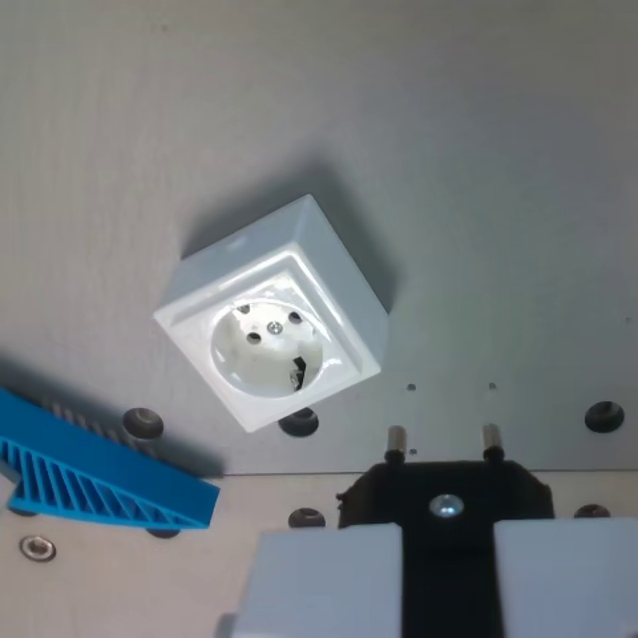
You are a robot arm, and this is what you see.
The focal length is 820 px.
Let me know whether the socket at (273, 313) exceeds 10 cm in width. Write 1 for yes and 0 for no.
0
